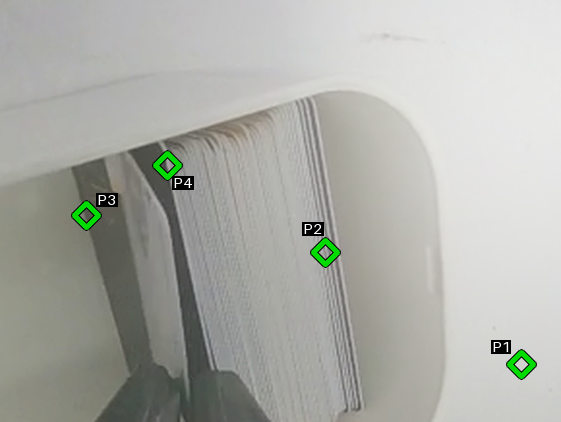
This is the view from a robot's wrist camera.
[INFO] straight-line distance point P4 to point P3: 63mm
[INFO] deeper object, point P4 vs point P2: point P2
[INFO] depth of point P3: 205mm
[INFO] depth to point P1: 344mm
